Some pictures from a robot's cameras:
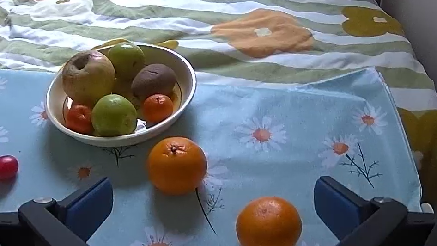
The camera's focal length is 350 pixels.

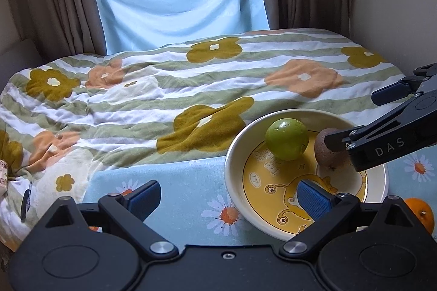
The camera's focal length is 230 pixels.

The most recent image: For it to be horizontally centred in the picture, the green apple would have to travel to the left.
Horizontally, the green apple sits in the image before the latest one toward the left.
